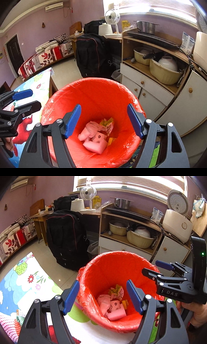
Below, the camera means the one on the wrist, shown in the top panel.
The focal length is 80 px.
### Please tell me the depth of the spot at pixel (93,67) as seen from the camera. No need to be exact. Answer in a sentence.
The spot at pixel (93,67) appears at a camera distance of 802mm.

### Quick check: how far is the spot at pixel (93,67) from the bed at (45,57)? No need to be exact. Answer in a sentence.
The bed at (45,57) lies at a distance from the spot at pixel (93,67) of about 1810mm.

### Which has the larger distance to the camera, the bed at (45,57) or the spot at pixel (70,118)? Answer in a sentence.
Of the bed at (45,57) and the spot at pixel (70,118), the one sitting further away is the bed at (45,57).

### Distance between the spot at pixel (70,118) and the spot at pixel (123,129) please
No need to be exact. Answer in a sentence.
A straight line from the spot at pixel (70,118) to the spot at pixel (123,129) would be 215mm long.

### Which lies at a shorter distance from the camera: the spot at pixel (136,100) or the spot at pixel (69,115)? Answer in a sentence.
Between the spot at pixel (136,100) and the spot at pixel (69,115), the one more in the foreground is the spot at pixel (69,115).

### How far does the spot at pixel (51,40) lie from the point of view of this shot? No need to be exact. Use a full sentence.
The distance from the camera to the spot at pixel (51,40) comes out to 1927mm.

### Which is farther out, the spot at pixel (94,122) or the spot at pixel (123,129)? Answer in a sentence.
Depth comparison of the spot at pixel (94,122) and the spot at pixel (123,129): the farther is the spot at pixel (94,122).

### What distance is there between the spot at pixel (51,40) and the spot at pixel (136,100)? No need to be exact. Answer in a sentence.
The straight-line distance between the spot at pixel (51,40) and the spot at pixel (136,100) is 3001mm.

